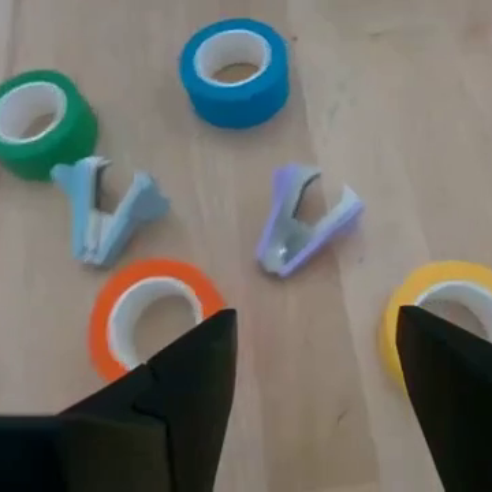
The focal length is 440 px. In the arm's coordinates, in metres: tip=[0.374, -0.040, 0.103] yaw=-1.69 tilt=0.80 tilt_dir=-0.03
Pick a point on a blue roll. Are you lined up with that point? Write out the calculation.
Blue roll: pixel (234, 104)
Spot straight below the gripper: (319, 387)
Gap right in the picture: about -0.041 m
Gap up in the picture: about 0.145 m
Picture right, in the arm's axes = (cos(yaw), sin(yaw)) = (cos(-1.69), sin(-1.69)) = (-0.119, -0.993)
Picture up, in the arm's axes = (-sin(yaw), cos(yaw)) = (0.993, -0.119)
Move = gap right * picture right + gap up * picture up = -0.041 * (-0.119, -0.993) + 0.145 * (0.993, -0.119) = (0.149, 0.023) m
New position = tip + move = (0.374, -0.040) + (0.149, 0.023) = (0.523, -0.017) m
Distance to move = sqrt(0.149^2 + 0.023^2) = 0.151 m
Lined up (within 0.02 m)? 0.151 >= 0.02, so no
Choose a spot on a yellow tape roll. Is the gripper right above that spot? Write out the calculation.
Yellow tape roll: pixel (461, 282)
Spot straight below the gripper: (319, 387)
Gap right in the picture: about 0.063 m
Gap up in the picture: about 0.040 m
Picture right, in the arm's axes = (cos(yaw), sin(yaw)) = (cos(-1.69), sin(-1.69)) = (-0.119, -0.993)
Picture up, in the arm's axes = (-sin(yaw), cos(yaw)) = (0.993, -0.119)
Move = gap right * picture right + gap up * picture up = 0.063 * (-0.119, -0.993) + 0.040 * (0.993, -0.119) = (0.032, -0.067) m
New position = tip + move = (0.374, -0.040) + (0.032, -0.067) = (0.406, -0.107) m
Distance to move = sqrt(0.032^2 + (-0.067)^2) = 0.074 m
Lined up (within 0.02 m)? 0.074 >= 0.02, so no
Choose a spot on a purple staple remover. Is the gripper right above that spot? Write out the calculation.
Purple staple remover: pixel (291, 241)
Spot straight below the gripper: (319, 387)
Gap right in the picture: about -0.011 m
Gap up in the picture: about 0.066 m
Picture right, in the arm's axes = (cos(yaw), sin(yaw)) = (cos(-1.69), sin(-1.69)) = (-0.119, -0.993)
Picture up, in the arm's axes = (-sin(yaw), cos(yaw)) = (0.993, -0.119)
Move = gap right * picture right + gap up * picture up = -0.011 * (-0.119, -0.993) + 0.066 * (0.993, -0.119) = (0.067, 0.003) m
New position = tip + move = (0.374, -0.040) + (0.067, 0.003) = (0.441, -0.037) m
Distance to move = sqrt(0.067^2 + 0.003^2) = 0.067 m
Lined up (within 0.02 m)? 0.067 >= 0.02, so no
